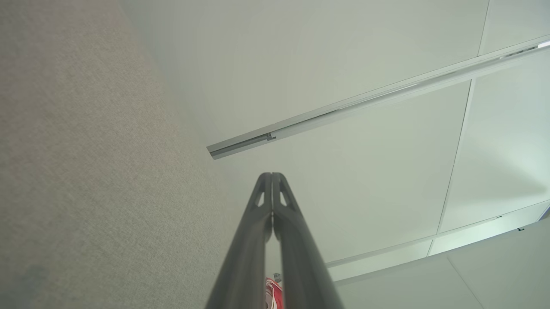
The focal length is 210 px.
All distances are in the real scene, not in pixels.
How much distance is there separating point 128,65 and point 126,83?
0.114 ft

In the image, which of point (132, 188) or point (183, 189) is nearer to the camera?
point (132, 188)

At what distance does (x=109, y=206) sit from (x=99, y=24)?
20.4cm

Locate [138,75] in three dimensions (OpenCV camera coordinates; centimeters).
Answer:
(-17.2, -9.5, 26.6)

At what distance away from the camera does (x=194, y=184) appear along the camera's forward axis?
31.6 cm

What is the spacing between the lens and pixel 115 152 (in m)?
0.19

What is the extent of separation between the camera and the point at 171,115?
12.68 inches

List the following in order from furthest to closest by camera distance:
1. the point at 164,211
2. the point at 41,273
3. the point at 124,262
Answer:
the point at 164,211 > the point at 124,262 > the point at 41,273

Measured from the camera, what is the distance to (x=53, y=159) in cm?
13.9

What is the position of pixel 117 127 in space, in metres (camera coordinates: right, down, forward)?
(-0.152, -0.022, 0.203)

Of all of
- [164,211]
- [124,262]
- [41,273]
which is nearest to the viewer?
[41,273]

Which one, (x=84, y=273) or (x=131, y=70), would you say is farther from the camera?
(x=131, y=70)

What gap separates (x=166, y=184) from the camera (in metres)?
0.25

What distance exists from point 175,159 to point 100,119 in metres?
0.11

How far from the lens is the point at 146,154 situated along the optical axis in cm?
23.1

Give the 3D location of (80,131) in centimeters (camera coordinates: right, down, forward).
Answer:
(-15.4, -1.5, 16.4)

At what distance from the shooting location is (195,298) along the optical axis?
0.24m

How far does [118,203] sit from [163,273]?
83 mm

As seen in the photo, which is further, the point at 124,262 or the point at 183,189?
the point at 183,189

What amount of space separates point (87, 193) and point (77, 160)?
0.03 meters

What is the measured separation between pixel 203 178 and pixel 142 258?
0.590 ft

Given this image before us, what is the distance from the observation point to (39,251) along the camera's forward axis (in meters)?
0.12

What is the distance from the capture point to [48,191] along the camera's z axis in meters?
0.13
